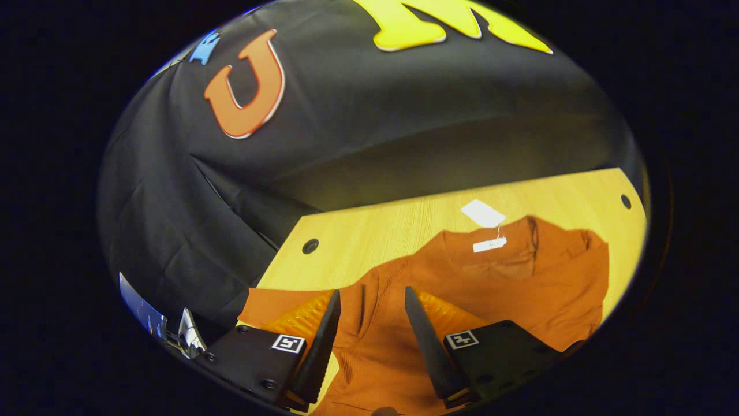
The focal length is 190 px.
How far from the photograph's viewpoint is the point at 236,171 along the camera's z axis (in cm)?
45.3

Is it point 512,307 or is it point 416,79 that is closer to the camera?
point 512,307

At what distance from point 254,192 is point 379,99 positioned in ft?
1.681

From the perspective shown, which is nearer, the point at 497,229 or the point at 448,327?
the point at 448,327

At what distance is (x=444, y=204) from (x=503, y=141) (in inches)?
7.83

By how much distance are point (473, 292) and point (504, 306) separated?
0.053 meters

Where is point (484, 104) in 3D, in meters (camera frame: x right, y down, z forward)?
(0.196, -0.210, 0.221)

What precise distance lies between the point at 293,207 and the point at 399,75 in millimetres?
509

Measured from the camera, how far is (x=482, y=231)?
0.888 feet

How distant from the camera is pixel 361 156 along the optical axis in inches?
14.52

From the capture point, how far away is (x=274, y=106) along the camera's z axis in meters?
0.289

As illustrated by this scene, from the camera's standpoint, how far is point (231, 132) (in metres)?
0.340

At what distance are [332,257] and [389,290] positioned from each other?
178mm

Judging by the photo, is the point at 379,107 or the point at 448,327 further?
the point at 379,107

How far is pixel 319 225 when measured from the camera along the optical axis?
0.523 m

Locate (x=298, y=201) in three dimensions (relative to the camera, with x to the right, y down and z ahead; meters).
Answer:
(-0.217, -0.039, 0.531)

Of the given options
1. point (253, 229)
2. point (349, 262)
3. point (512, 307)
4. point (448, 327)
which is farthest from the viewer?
point (253, 229)

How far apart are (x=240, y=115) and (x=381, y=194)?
1.406ft

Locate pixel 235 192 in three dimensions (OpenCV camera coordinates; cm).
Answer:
(-48.9, -8.3, 53.7)

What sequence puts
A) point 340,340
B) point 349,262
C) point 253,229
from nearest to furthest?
point 340,340, point 349,262, point 253,229

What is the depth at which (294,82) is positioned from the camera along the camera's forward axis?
9.80 inches

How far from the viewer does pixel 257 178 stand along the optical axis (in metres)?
0.467

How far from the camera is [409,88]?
23.8cm
